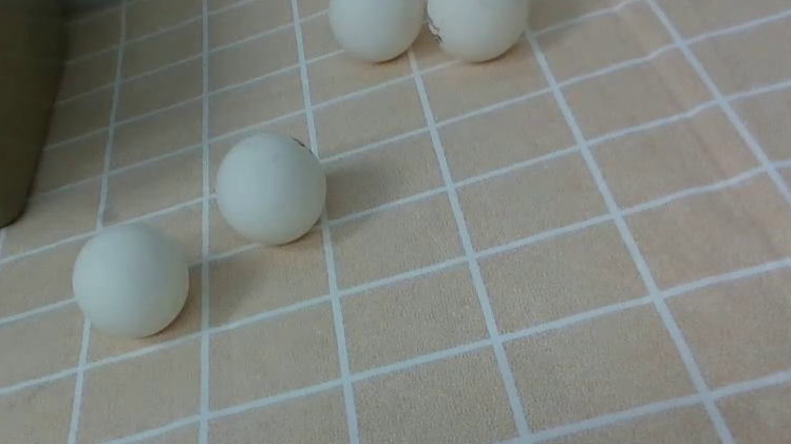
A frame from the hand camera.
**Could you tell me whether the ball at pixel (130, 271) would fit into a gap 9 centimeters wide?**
Yes.

